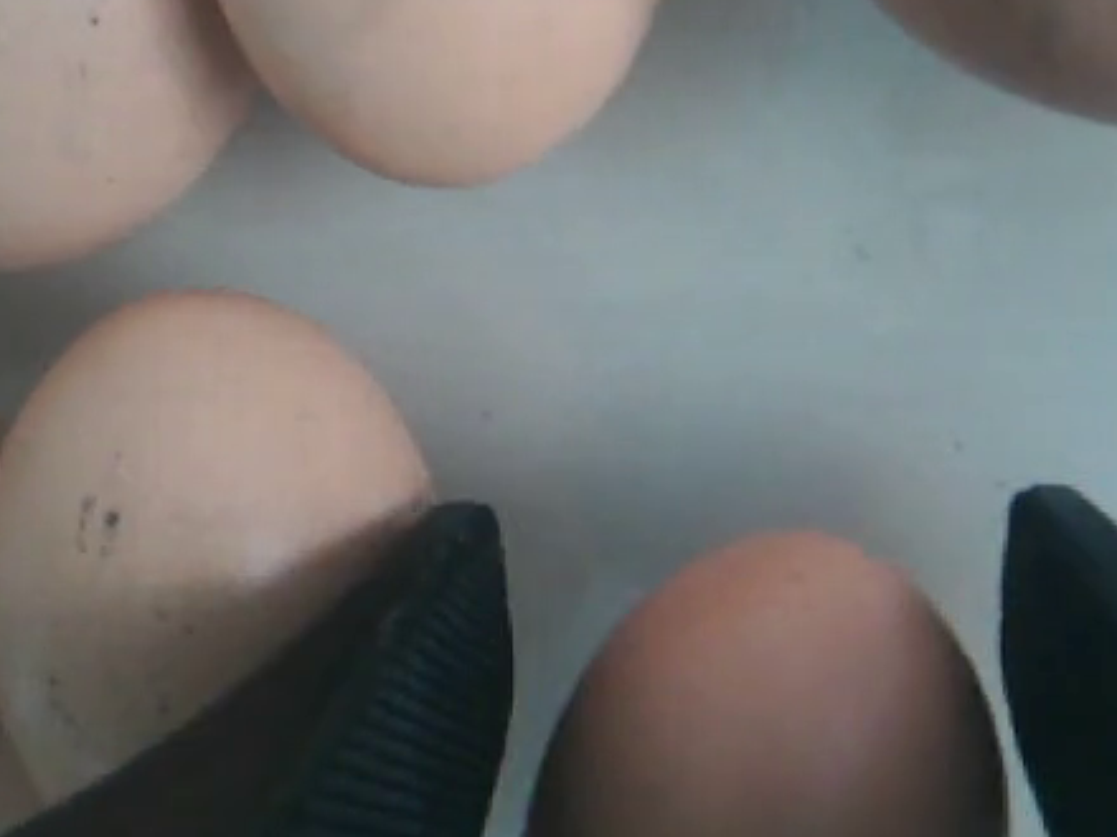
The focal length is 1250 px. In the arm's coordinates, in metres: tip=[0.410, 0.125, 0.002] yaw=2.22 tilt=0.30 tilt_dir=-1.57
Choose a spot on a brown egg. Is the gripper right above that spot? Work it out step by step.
Brown egg: at (778, 734)
Where the gripper would land: (753, 589)
Error right in the image ≈ 0.007 m
Error up in the image ≈ 0.001 m
Image right, in the arm's axes = (cos(yaw), sin(yaw)) = (cos(2.22), sin(2.22)) = (-0.605, 0.797)
Image up, in the arm's axes = (-sin(yaw), cos(yaw)) = (-0.797, -0.605)
Move = error right · image right + error up · image up = 0.007 · (-0.605, 0.797) + 0.001 · (-0.797, -0.605) = (-0.005, 0.005) m
Goal = tip + move = (0.410, 0.125) + (-0.005, 0.005) = (0.405, 0.130) m
Distance to move = √((-0.005)² + 0.005²) = 0.007 m
Lined up (within 0.02 m)? 0.007 < 0.02, so yes
